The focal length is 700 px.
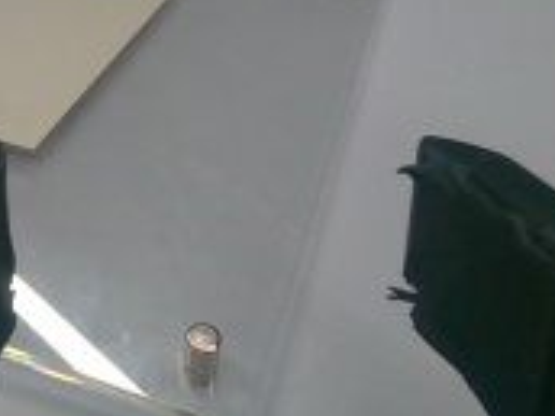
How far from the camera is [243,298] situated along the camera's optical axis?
186 millimetres

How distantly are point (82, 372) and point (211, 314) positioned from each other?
3.6cm

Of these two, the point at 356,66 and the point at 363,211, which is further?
the point at 356,66

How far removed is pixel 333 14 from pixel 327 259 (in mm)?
147

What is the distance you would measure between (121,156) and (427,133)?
0.104 metres

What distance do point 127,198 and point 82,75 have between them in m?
0.072

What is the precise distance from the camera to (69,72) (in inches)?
10.05

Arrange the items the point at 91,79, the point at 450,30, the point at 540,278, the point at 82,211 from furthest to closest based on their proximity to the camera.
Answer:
1. the point at 450,30
2. the point at 91,79
3. the point at 82,211
4. the point at 540,278

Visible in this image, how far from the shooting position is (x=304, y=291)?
0.190 m

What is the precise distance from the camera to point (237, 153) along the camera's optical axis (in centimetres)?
23.0

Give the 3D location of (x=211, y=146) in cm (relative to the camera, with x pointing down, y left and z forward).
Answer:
(-2.0, 2.2, 23.0)

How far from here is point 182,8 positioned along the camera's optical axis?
0.994 ft

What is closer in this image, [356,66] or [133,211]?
[133,211]

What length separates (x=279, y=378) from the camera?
0.556 feet

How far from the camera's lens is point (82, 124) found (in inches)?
9.15

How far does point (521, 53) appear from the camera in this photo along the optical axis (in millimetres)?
296

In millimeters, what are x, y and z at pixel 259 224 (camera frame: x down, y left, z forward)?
(4, 6, 207)

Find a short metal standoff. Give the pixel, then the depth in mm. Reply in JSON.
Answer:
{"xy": [201, 349], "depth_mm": 167}
